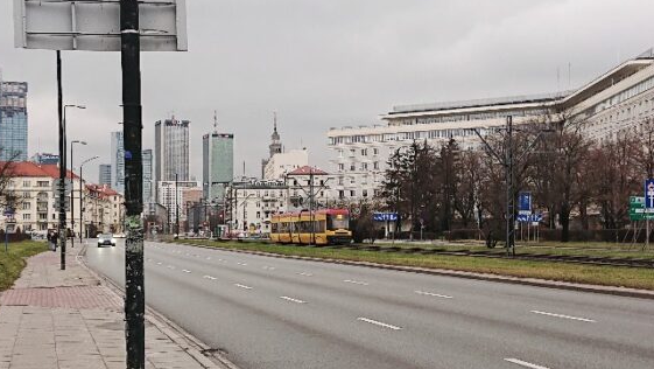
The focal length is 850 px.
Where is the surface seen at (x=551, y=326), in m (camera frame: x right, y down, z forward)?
(3.96, 2.50, 15.06)

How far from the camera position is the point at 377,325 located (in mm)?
15483

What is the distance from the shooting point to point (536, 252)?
47.5m

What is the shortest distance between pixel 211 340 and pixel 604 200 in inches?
2393

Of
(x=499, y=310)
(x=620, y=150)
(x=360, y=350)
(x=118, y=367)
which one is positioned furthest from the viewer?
(x=620, y=150)

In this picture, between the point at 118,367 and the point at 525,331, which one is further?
the point at 525,331

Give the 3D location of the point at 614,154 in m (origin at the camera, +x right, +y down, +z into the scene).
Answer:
(24.28, -2.50, 72.37)

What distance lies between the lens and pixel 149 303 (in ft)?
70.2

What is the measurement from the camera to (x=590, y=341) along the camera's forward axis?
1306 centimetres

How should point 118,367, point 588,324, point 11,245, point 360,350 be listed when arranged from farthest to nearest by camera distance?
point 11,245 → point 588,324 → point 360,350 → point 118,367

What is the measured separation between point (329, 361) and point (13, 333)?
5.69 metres

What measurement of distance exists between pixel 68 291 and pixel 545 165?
190ft

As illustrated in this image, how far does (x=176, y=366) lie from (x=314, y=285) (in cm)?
1545

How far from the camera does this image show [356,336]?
13914mm

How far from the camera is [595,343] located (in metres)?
12.8

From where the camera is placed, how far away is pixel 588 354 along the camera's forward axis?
11.8m

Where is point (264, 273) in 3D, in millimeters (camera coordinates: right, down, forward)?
(-2475, 3504, 33233)

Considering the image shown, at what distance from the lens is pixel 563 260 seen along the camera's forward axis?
37.1 metres

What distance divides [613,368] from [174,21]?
265 inches

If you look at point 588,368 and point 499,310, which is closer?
point 588,368

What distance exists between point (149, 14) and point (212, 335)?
7.60m

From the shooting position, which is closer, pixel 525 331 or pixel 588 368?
pixel 588 368

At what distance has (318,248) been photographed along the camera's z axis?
61549 millimetres
